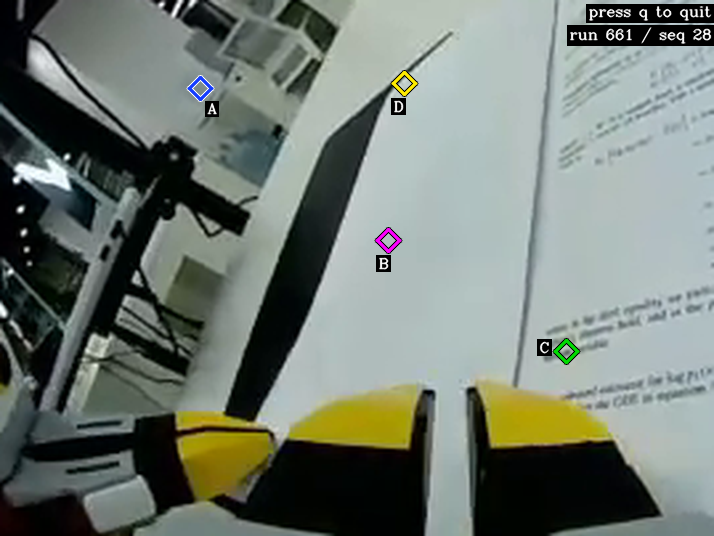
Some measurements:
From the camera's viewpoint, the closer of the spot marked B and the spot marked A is the spot marked B.
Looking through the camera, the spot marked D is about 382 mm away.
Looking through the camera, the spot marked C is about 141 mm away.
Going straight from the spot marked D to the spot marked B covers 156 mm.
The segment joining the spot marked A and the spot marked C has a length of 4558 mm.
